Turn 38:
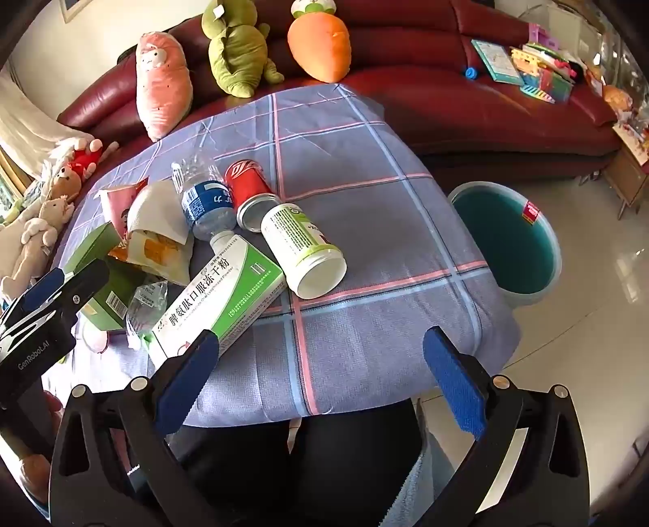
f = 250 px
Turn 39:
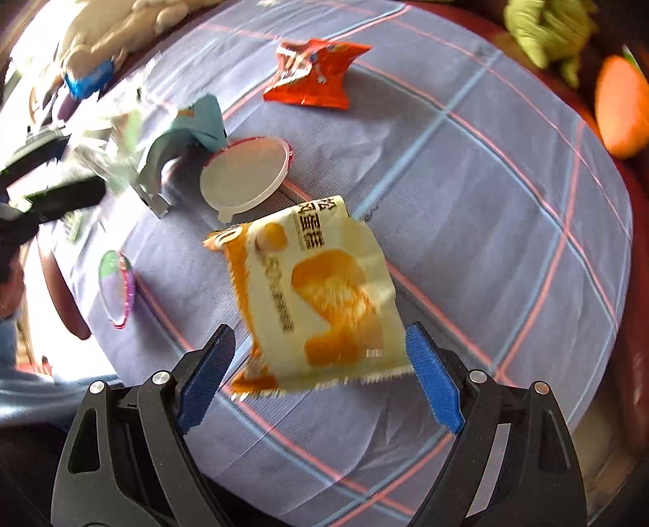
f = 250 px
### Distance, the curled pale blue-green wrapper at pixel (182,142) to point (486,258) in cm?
26.4

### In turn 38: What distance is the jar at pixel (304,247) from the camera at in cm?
20.9

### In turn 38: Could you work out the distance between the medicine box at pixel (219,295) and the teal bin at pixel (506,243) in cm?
52.7

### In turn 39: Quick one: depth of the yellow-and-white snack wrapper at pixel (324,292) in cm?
12.8

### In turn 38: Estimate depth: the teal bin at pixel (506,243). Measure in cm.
41.5

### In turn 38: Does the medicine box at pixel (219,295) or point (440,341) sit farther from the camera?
medicine box at pixel (219,295)

